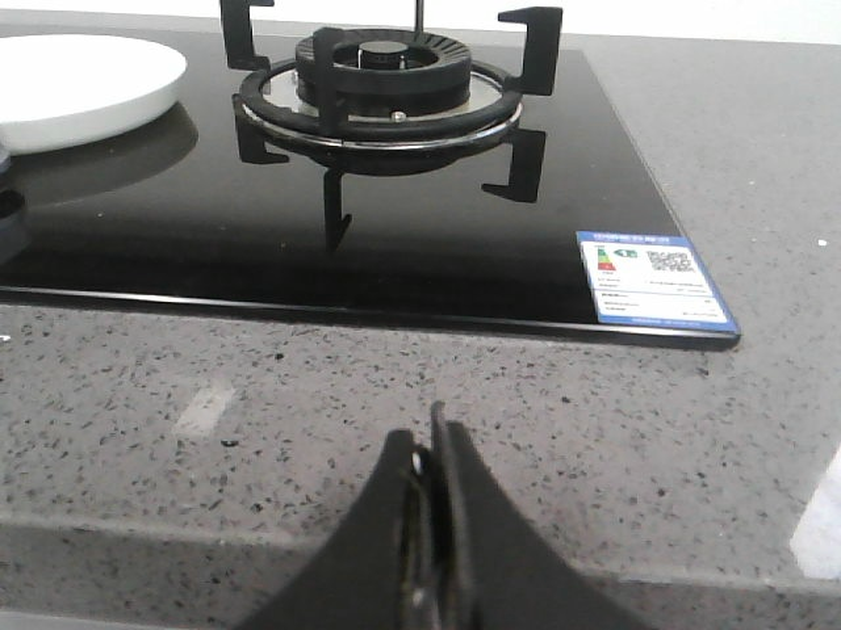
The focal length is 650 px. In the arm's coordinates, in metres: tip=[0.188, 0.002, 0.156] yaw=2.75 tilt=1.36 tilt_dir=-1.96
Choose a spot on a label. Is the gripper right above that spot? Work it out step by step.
Label: at (651, 276)
Spot straight below the gripper: (432, 616)
Error right in the picture ≈ 0.085 m
Error up in the picture ≈ 0.132 m
Picture right, in the arm's axes = (cos(yaw), sin(yaw)) = (cos(2.75), sin(2.75)) = (-0.924, 0.382)
Picture up, in the arm's axes = (-sin(yaw), cos(yaw)) = (-0.382, -0.924)
Move = error right × picture right + error up × picture up = 0.085 × (-0.924, 0.382) + 0.132 × (-0.382, -0.924) = (-0.129, -0.089) m
Target = tip + move = (0.188, 0.002) + (-0.129, -0.089) = (0.059, -0.087) m
Length of the move = √((-0.129)² + (-0.089)²) = 0.157 m
Lined up (within 0.02 m)? 0.157 ≥ 0.02, so no
